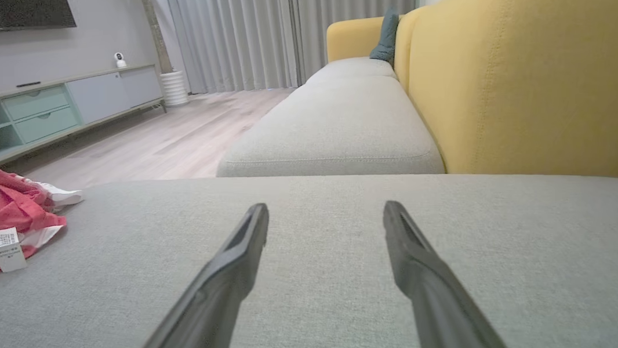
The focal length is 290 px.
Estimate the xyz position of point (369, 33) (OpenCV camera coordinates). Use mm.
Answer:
(540, -1242, 2562)

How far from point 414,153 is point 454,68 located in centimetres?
20.4

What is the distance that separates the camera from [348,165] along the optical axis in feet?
2.110

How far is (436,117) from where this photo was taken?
0.756 m

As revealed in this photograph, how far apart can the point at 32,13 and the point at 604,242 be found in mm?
3210

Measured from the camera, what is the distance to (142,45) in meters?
3.244

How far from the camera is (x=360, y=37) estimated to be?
8.550 feet

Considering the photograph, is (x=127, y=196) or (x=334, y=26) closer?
(x=127, y=196)

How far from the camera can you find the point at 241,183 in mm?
498

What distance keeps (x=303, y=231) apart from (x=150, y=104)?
3114 millimetres

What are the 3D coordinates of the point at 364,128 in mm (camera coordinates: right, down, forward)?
(143, -115, 727)

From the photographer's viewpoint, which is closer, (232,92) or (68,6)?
(68,6)

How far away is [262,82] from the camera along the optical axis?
12.756ft

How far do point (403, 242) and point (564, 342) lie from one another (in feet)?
0.689

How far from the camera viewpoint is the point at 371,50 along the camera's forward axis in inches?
102.12

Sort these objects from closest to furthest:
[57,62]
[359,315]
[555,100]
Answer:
[359,315]
[555,100]
[57,62]

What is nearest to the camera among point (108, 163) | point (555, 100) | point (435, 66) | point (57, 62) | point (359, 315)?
point (359, 315)

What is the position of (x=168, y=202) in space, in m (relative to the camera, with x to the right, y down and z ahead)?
(-0.220, 0.046, 0.455)

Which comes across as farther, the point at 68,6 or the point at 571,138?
the point at 68,6

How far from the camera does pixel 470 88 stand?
1.723ft

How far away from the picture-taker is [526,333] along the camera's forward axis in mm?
194

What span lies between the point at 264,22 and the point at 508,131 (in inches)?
143.81

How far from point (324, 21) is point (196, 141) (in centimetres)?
234.5
